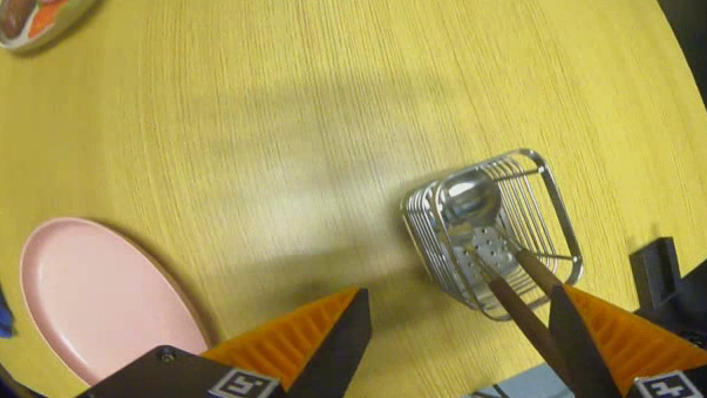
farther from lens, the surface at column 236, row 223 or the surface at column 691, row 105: The surface at column 691, row 105
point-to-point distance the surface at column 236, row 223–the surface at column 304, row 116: 11.1 cm
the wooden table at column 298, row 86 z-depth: 30.8 cm
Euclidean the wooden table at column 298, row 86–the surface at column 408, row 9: 13.8 cm
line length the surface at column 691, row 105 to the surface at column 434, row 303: 43.8 cm
